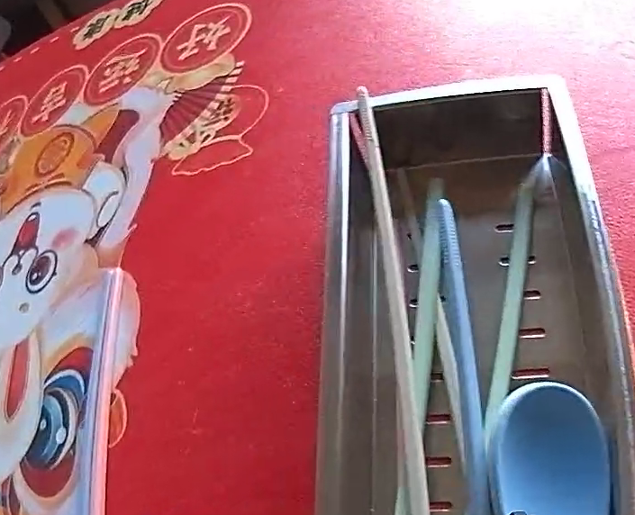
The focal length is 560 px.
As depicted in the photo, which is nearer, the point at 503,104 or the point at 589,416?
the point at 589,416

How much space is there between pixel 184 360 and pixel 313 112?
0.487ft

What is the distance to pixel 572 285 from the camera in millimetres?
201

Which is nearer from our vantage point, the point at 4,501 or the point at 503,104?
the point at 503,104

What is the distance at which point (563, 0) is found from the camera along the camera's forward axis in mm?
295

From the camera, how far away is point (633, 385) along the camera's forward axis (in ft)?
0.457

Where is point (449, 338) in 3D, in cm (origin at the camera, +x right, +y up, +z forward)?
(4.9, -3.0, 20.3)

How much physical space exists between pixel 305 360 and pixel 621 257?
0.136 m

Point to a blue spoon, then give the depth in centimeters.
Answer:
[553, 481], 14.0 centimeters

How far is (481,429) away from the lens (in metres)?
0.175

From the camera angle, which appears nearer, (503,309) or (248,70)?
(503,309)

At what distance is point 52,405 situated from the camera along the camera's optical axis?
25.8 centimetres

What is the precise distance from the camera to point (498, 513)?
14.3cm

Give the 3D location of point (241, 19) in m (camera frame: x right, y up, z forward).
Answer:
(-0.054, 0.177, 0.381)

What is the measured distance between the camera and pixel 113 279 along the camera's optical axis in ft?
0.916

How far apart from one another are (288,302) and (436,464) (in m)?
0.095

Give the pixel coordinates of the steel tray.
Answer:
[341,355]

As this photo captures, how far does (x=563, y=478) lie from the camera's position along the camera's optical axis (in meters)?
0.140

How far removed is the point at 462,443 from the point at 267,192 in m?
0.157
